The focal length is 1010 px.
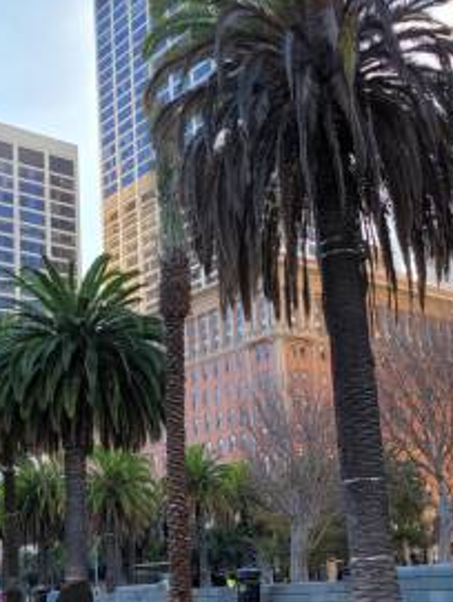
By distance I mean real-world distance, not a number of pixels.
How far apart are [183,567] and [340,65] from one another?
12746 mm

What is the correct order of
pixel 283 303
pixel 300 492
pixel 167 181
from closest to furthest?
pixel 283 303
pixel 167 181
pixel 300 492

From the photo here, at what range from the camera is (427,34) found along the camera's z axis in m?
14.6

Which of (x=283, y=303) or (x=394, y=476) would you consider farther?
(x=394, y=476)

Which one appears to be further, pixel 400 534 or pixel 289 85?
pixel 400 534

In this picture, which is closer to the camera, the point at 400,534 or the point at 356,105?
the point at 356,105

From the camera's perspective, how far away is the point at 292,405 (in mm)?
51414

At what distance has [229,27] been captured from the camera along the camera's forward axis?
14007 mm

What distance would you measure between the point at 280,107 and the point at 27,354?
17.2 meters

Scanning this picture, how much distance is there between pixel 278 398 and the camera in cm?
5253

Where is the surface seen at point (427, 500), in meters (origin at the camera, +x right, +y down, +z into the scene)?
(13.59, 13.51, 67.36)

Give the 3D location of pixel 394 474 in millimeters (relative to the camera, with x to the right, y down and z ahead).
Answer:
(9421, 9727, 56069)

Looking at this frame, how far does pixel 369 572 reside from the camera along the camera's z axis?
12391 mm

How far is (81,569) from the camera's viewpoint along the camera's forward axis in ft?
98.7

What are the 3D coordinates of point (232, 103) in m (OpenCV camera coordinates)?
(0.08, -2.74, 14.30)

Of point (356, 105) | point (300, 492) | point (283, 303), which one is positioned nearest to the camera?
point (356, 105)

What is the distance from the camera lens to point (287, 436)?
1966 inches

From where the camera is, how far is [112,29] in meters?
63.9

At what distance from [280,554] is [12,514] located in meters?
37.4

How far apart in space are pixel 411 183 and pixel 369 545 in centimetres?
489

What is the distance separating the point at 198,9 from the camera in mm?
15835

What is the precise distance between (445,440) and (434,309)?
30.6m

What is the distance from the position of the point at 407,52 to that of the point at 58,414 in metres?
18.4
